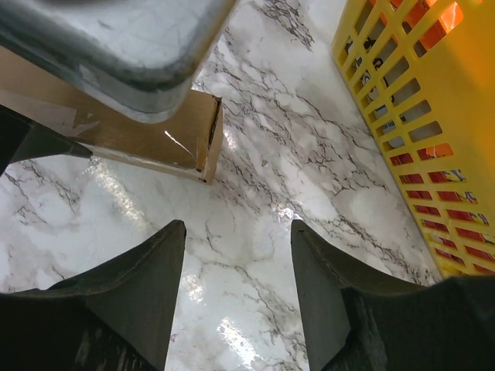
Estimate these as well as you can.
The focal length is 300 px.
Q1. If the image were cropped to keep only x >= width / 2, would the part of the basket at x=413, y=58 be cut out?
[a] yes [b] no
A1. [b] no

Q2. Would pulling the basket at x=413, y=58 to the right bring it closer to the centre of the photo?
[a] no [b] yes
A2. [a] no

